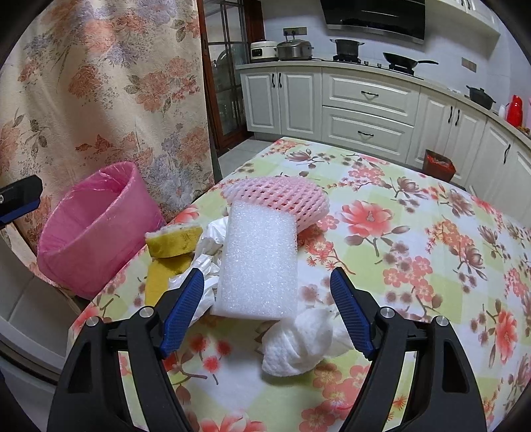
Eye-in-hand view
Which is farther away in this picture, the white foam block or the floral cloth @ (428, 248)?
[A] the floral cloth
[B] the white foam block
[A]
From this photo, how wide is the white foam block?
[A] 0.031 meters
[B] 0.053 meters
[B]
what's the real distance the floral cloth @ (428, 248) to the white foam block @ (257, 285)
[A] 0.111 meters
[B] 0.077 meters
[C] 0.231 meters
[D] 0.160 meters
[C]
